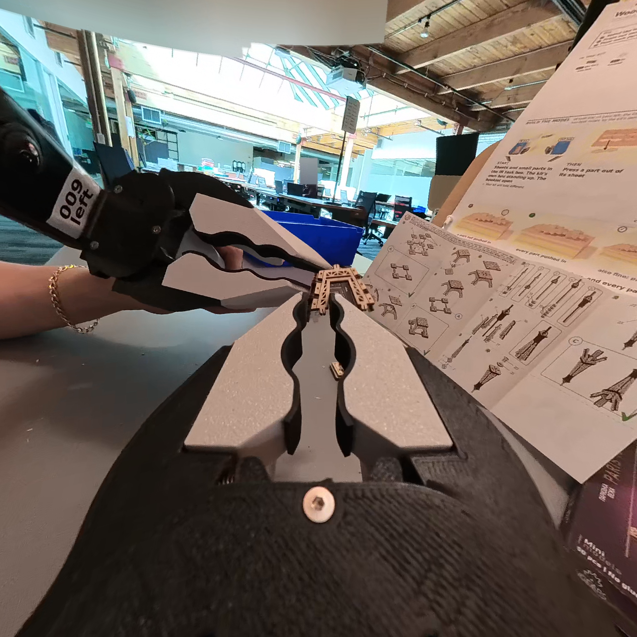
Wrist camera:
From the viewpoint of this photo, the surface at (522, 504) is 5.3 cm away.
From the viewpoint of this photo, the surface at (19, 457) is 16.3 cm away.
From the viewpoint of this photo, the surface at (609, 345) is 23.3 cm away.
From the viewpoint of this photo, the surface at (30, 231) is 288.2 cm away.
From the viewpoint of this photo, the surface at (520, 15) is 347.6 cm away.
